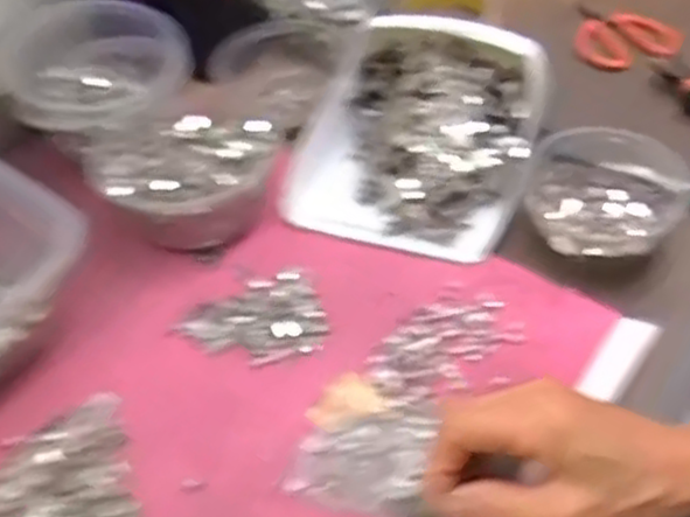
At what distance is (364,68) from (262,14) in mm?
133

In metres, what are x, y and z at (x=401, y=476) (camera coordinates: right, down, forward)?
(0.030, 0.111, 0.462)

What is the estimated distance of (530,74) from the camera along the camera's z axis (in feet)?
1.972

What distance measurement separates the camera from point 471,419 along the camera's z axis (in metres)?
0.396

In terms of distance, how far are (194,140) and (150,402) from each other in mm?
182

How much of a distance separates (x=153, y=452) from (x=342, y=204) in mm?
199

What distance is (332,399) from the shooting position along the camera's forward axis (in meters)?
0.501

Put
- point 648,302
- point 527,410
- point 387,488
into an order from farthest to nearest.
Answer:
point 648,302, point 387,488, point 527,410

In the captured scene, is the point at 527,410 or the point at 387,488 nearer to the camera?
the point at 527,410

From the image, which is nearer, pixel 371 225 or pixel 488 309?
pixel 488 309

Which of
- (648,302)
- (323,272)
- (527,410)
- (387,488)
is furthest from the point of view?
(323,272)

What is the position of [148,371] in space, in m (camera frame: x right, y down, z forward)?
(-0.110, 0.063, 0.530)

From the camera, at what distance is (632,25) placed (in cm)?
74.2

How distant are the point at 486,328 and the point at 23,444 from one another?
257 millimetres

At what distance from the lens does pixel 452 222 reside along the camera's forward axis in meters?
0.575

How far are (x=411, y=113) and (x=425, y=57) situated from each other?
4.9 cm

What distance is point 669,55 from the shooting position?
2.266 ft

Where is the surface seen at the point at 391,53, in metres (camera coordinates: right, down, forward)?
(0.035, -0.155, 0.643)

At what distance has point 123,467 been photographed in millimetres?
489

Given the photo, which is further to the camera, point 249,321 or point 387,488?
point 249,321

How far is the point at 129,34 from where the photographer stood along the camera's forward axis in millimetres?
672

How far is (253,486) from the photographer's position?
473mm

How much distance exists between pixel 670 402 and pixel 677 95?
0.923 feet
